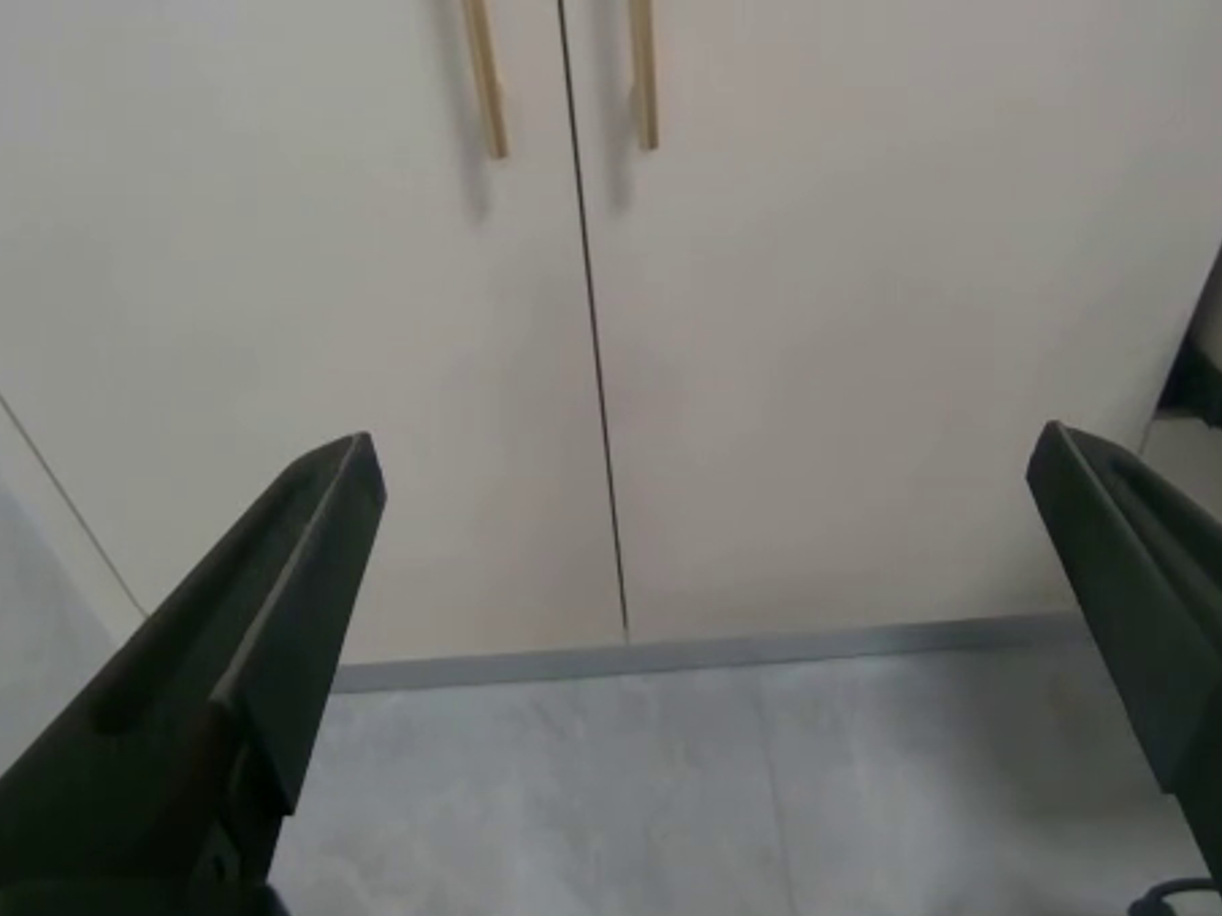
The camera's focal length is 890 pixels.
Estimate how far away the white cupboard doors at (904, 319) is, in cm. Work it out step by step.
Physical size: about 40.0 cm
Endpoints: (600, 319), (1188, 319)
Size in the image = 1188 - 600 = 588 px
Distance from the camera = focal length * physical size / size in the image = 890 * 40.0 / 588 = 60.5 cm
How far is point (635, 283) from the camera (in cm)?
55.4
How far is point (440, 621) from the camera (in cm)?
74.8
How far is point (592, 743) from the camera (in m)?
0.83
